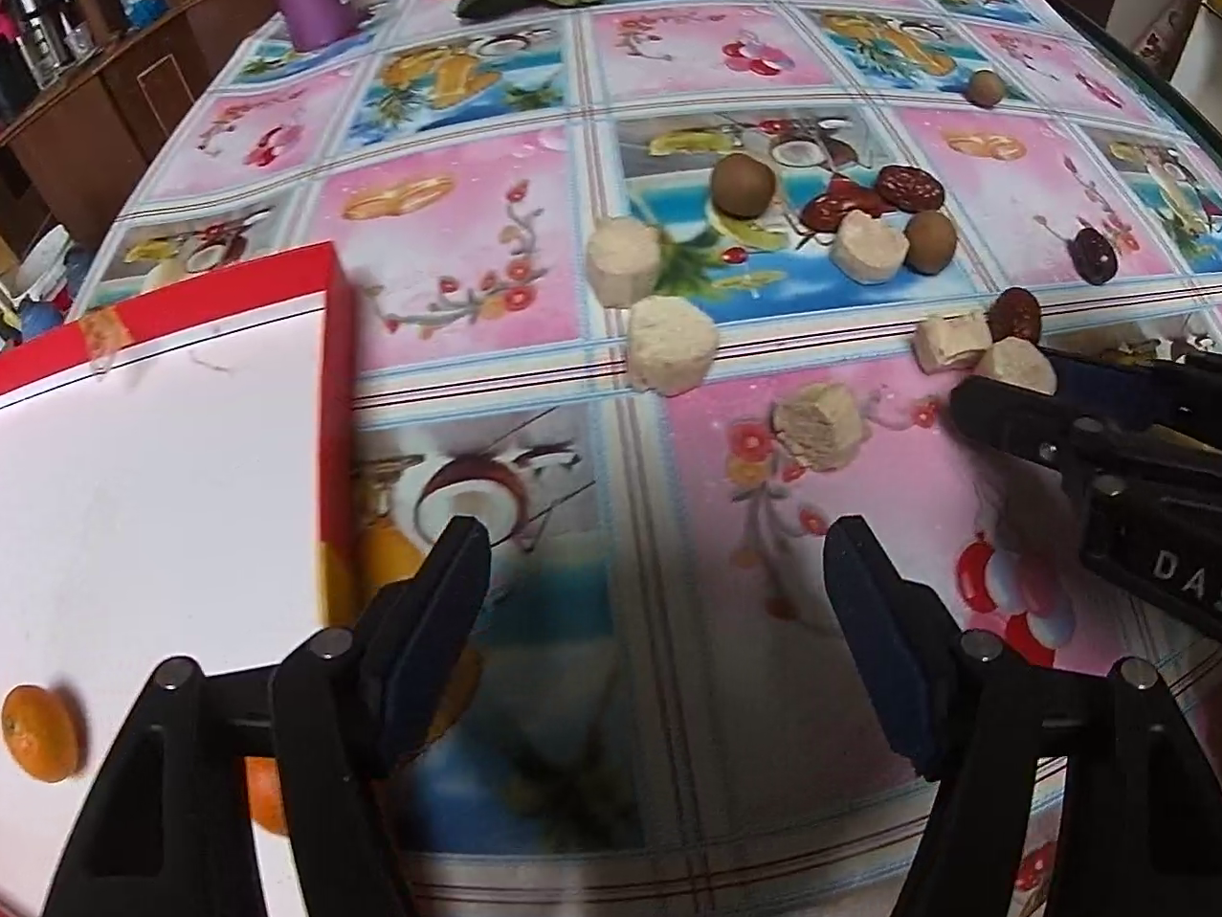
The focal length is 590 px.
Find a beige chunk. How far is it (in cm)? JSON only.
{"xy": [673, 340], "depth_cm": 17.0}
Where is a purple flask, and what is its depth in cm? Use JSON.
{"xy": [327, 8], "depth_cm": 34.6}
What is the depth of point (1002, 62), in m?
0.322
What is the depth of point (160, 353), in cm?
18.2
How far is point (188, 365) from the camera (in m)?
0.180
